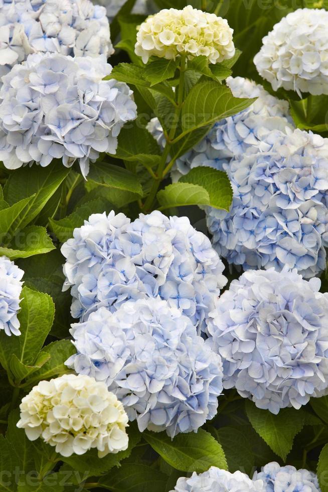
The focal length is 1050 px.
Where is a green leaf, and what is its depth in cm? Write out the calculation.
Location: (188, 451)
Edge pixels: (142, 436), (225, 460)
Size in pixels = sqrt((225 - 142)^2 + (460 - 436)^2) = 86 px
Real size ≈ 9.7 cm
Distance = focal length * real size / size in pixels = 1050 * 9.7 / 86 = 118.4 cm
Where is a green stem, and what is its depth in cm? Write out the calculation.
Location: (168, 139)
Edge pixels: (147, 211), (185, 56)
Size in pixels = sqrt((185 - 147)^2 + (211 - 56)^2) = 160 px
Real size ≈ 20.8 cm
Distance = focal length * real size / size in pixels = 1050 * 20.8 / 160 = 136.5 cm
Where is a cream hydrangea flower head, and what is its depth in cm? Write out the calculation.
Location: (75, 416)
Edge pixels: (21, 403), (124, 428)
Size in pixels = sqrt((124 - 21)^2 + (428 - 403)^2) = 106 px
Real size ≈ 10.3 cm
Distance = focal length * real size / size in pixels = 1050 * 10.3 / 106 = 102.0 cm
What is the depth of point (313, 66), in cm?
139.7
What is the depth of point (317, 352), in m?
1.21
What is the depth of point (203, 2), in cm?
157.9
